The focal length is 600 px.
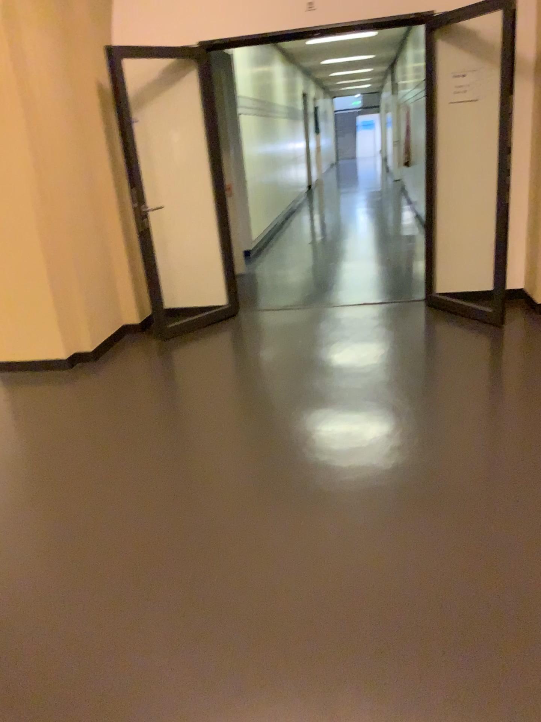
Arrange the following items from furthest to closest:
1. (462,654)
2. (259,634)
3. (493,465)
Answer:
(493,465) > (259,634) > (462,654)

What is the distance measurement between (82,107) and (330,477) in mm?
3362

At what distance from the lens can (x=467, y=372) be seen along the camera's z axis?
371 centimetres

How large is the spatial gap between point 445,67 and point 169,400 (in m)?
3.23

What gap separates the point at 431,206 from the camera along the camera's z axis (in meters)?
4.89

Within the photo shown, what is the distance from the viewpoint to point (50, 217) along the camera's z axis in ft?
13.7

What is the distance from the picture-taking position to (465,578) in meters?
2.07

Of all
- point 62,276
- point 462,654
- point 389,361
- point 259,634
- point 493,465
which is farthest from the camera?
point 62,276

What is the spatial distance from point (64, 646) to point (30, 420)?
1991mm

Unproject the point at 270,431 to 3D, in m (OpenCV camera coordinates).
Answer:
(0.01, 0.42, 3.24)

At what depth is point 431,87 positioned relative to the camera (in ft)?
15.1

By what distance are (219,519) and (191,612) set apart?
1.73 ft

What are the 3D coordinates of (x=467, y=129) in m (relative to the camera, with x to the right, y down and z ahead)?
(1.52, -1.70, 4.60)

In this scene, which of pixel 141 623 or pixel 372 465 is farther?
pixel 372 465

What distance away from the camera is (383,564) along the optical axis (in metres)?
2.17

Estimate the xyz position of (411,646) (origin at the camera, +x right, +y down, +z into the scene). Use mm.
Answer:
(429, 883, 1819)

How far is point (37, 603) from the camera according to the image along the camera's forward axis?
7.05 feet

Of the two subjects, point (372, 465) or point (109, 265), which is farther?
point (109, 265)

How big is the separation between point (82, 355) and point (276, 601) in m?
3.09

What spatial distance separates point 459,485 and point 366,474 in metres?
0.41

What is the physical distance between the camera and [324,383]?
12.4 feet

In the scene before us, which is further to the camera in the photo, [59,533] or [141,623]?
[59,533]

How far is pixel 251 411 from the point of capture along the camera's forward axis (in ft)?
11.5
